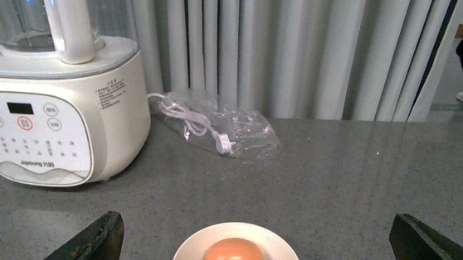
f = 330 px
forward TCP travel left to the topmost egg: 6 inches.
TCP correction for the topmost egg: 0 inches left, then 7 inches down.
